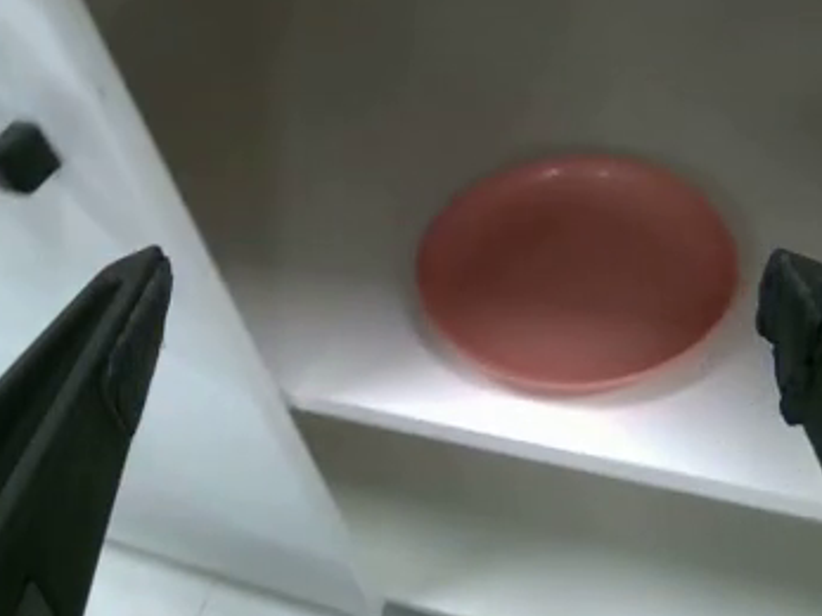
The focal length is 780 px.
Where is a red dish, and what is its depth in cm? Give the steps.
Location: (579, 276)
Opposite edges: (418, 274), (737, 274)
Apparent size = 737 − 418 = 319 px
Physical size ≈ 16.7 cm
Depth = focal length × physical size ÷ apparent size = 780 × 16.7 ÷ 319 = 40.8 cm
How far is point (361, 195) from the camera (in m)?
0.51
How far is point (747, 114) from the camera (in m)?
0.48
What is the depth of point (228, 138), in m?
0.57
